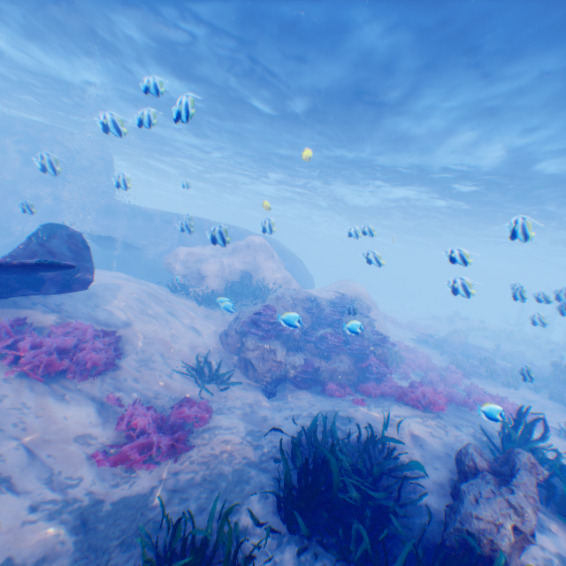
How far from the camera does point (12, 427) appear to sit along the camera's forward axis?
5125 millimetres

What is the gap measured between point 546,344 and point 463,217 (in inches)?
574

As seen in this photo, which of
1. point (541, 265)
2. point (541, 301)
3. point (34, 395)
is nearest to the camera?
point (34, 395)

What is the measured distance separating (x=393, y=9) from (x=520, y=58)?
4.66 meters

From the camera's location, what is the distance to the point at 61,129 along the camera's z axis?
22172 millimetres

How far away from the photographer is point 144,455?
5.75 m

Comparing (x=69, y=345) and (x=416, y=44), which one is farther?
(x=416, y=44)

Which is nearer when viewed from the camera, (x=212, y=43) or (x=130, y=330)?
(x=130, y=330)

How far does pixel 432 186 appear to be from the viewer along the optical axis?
2259 centimetres

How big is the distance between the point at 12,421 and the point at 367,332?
1223cm

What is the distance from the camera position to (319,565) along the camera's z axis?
13.4 ft

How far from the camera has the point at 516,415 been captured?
759 centimetres

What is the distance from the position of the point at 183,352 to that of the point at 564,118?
18.0 meters

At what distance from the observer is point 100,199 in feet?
71.2

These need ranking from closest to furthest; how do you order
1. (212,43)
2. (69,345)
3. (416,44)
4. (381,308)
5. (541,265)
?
(69,345) < (416,44) < (212,43) < (381,308) < (541,265)

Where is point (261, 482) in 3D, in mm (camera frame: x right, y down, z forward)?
(-414, 3812, 5410)

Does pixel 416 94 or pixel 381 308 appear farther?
pixel 381 308

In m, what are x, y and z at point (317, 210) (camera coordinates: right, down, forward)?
(5.30, -10.94, 42.97)

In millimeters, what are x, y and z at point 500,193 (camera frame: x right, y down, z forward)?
(16237, -6686, 21078)

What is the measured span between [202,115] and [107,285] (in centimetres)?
1339

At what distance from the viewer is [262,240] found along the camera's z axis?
2042 cm

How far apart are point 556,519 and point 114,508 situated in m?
7.92

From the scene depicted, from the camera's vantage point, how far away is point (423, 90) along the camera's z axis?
38.7 ft
